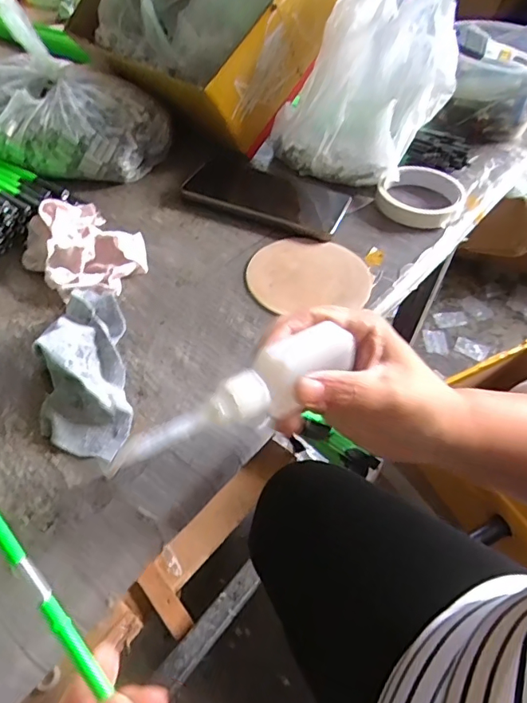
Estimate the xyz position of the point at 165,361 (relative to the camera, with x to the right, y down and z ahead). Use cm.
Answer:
(-7.3, 0.7, 37.1)

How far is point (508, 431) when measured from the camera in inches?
11.59

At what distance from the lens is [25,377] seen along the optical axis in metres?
0.351

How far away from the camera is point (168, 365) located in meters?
0.369

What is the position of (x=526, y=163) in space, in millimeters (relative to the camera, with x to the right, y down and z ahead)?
(302, -216, 574)

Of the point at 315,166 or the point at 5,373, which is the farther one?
the point at 315,166

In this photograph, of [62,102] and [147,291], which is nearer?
[147,291]

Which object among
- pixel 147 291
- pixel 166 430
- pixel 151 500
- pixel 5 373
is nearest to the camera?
pixel 166 430

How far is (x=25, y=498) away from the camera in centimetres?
29.7

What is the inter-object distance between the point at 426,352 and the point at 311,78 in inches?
38.86

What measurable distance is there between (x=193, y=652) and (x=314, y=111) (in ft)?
2.572

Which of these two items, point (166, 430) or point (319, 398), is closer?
point (166, 430)

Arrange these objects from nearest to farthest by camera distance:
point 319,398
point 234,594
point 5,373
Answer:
point 319,398
point 5,373
point 234,594

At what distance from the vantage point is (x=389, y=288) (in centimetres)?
43.5

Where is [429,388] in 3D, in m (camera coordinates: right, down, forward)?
(0.088, 0.020, 0.268)

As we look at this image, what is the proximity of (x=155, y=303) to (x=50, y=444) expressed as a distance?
14.3cm

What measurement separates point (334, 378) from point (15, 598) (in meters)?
0.200

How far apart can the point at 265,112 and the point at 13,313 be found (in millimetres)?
334

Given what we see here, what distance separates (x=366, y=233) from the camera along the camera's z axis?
484 mm

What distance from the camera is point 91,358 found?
1.090 ft

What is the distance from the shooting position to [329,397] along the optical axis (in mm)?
241

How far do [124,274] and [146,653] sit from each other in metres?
0.841

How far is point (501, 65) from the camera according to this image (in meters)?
0.540
